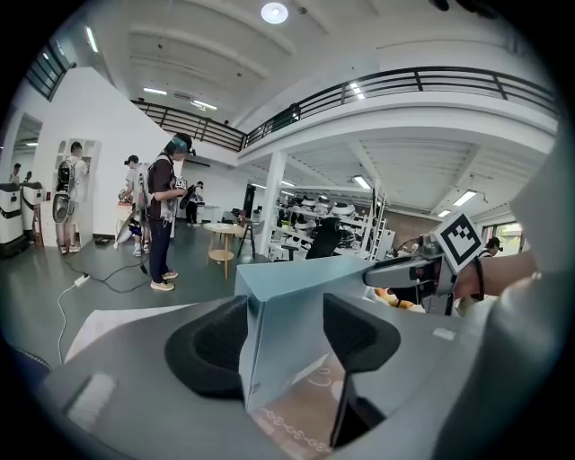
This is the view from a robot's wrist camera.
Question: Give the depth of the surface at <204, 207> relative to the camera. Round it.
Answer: 468 cm

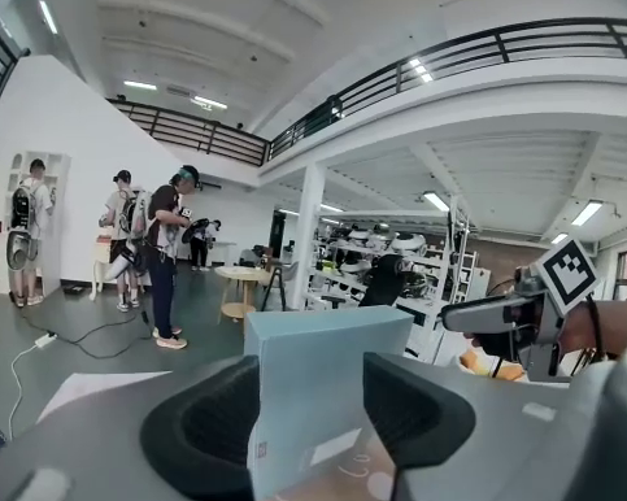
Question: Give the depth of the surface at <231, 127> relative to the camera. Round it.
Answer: 425 cm

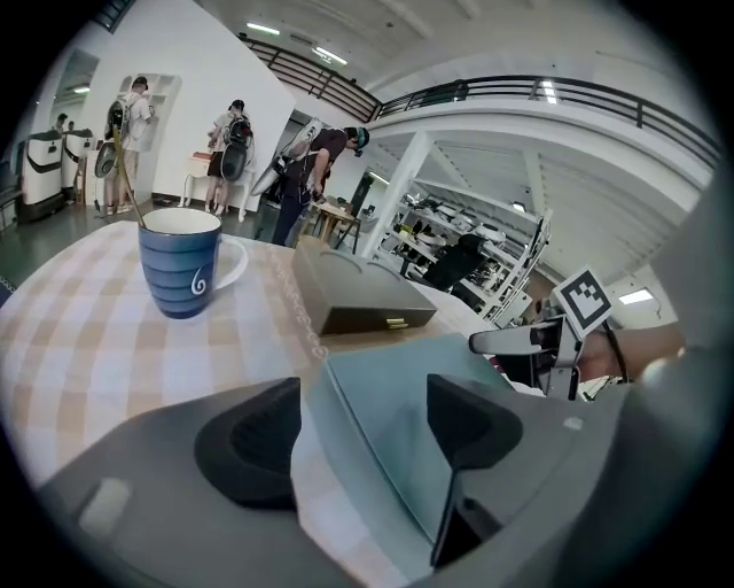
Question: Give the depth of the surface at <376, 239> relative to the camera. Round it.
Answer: 275 cm

